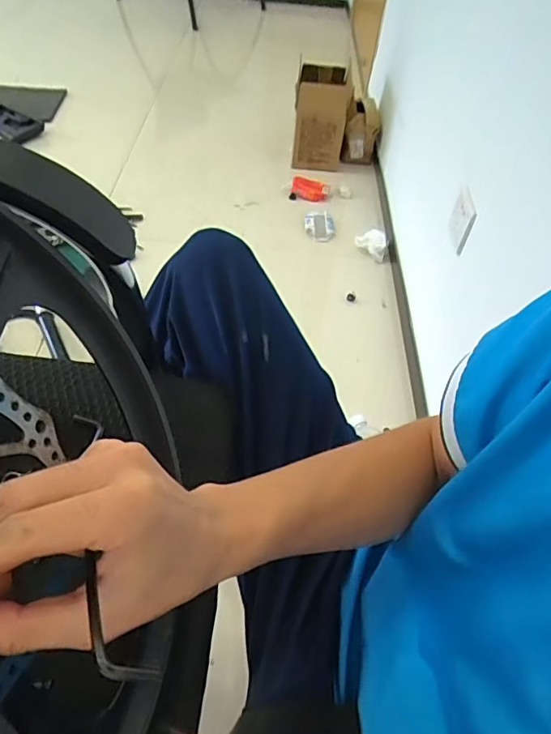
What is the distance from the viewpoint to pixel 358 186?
5.209ft

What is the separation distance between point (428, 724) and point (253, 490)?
0.614ft

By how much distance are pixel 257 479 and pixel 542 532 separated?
15.9cm

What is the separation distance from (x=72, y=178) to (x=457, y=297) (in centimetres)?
73.9

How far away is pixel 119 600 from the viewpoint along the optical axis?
21.3cm

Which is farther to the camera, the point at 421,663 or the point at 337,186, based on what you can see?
the point at 337,186

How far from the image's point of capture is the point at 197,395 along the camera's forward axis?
0.49m

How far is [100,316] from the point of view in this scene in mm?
372

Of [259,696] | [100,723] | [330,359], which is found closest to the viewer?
[100,723]

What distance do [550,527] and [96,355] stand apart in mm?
306

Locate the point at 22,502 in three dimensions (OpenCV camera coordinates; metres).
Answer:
(-0.101, 0.054, 0.202)

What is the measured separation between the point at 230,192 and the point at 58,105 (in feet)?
2.91

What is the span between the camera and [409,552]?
0.37 m

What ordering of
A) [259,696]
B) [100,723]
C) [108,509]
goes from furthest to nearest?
1. [259,696]
2. [100,723]
3. [108,509]

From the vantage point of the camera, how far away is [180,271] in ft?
1.75

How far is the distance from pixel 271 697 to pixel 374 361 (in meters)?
0.82

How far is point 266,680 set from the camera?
16.55 inches

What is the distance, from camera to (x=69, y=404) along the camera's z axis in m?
0.45

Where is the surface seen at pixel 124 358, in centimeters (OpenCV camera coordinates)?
(-11.4, -0.6, 38.4)

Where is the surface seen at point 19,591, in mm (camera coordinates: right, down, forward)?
(-108, 94, 213)

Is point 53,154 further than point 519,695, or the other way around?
point 53,154

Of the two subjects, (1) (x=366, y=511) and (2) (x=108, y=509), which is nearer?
(2) (x=108, y=509)

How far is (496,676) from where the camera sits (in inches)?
10.42
